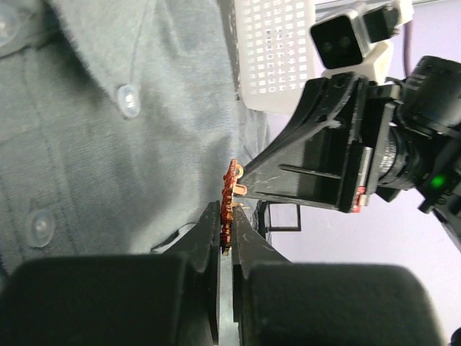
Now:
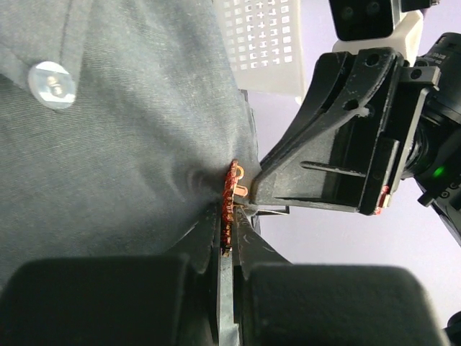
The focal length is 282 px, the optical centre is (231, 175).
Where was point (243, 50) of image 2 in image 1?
[262, 75]
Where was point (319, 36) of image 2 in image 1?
hidden
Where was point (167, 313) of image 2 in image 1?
on the gripper
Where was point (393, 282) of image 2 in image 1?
on the gripper
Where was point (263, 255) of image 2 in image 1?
on the gripper
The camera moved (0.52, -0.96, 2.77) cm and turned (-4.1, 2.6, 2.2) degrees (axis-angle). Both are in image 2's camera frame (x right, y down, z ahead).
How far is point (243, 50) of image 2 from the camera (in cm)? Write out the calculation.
Same point in image 1: (262, 75)
Lens distortion: small
With the camera's turn undone = (262, 75) rotated by (4.1, -2.6, -2.2) degrees = (245, 51)
Shift in x = 245 − 243 = 2 px, too small to triangulate
Depth by eye ≈ 34.5 cm
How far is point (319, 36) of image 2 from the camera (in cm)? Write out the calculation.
Same point in image 1: hidden, so can't triangulate
Depth by eye ≈ 62.2 cm
